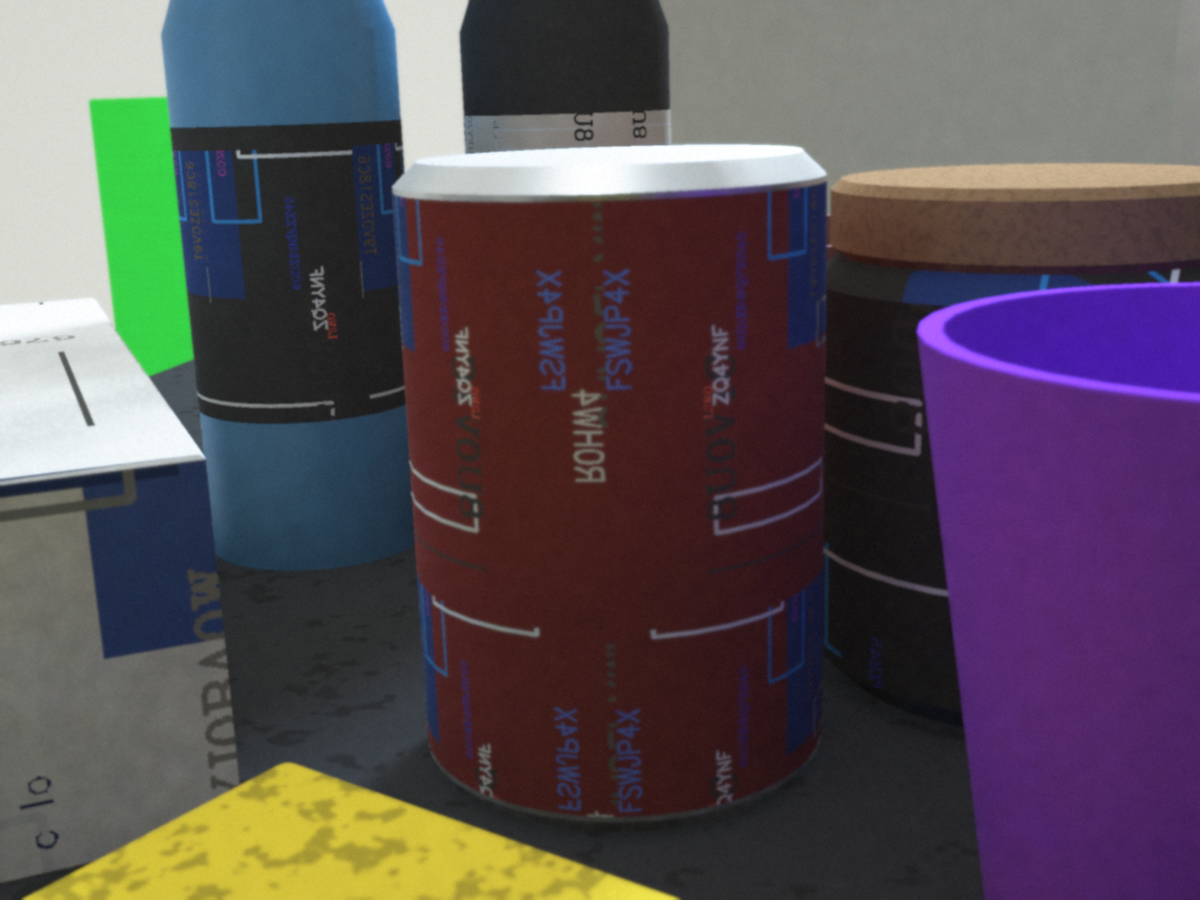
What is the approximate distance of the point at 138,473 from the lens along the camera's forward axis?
21.9 centimetres

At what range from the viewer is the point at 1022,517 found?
15.0 centimetres

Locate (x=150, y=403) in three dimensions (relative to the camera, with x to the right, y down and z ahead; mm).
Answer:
(-84, -9, 262)

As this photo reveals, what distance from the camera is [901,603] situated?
265mm

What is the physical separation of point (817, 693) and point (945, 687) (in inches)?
1.14

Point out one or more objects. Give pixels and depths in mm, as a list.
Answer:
- can (617, 474): 216 mm

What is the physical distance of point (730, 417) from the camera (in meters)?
0.218

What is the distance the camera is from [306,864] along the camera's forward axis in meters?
0.160

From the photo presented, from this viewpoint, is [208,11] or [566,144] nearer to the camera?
[208,11]

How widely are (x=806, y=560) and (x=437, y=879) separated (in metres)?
0.102

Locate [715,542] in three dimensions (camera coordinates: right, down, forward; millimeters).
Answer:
(18, 15, 222)

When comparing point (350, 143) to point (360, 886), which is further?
point (350, 143)

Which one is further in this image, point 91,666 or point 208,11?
point 208,11

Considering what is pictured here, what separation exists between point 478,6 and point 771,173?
0.196 meters

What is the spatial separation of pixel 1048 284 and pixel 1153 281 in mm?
18

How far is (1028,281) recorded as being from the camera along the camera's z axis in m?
0.243

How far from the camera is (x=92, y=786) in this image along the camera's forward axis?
22.7 centimetres

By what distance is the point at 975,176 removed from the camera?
10.83 inches
